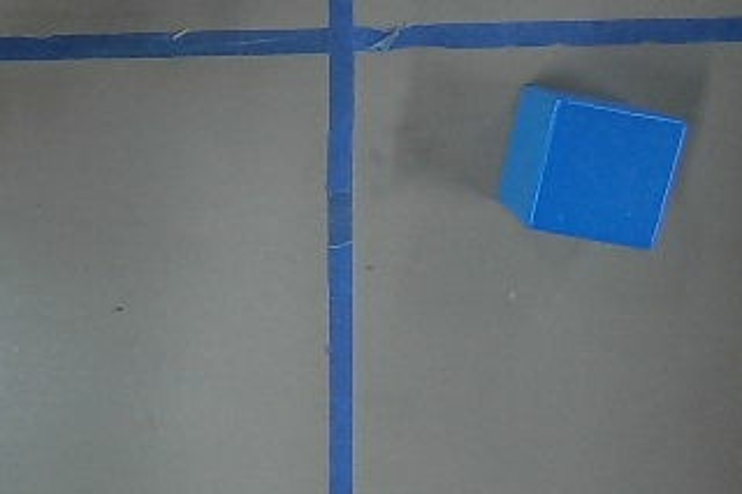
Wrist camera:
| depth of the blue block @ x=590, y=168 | 38.8 cm |
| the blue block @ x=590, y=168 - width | 6.4 cm |
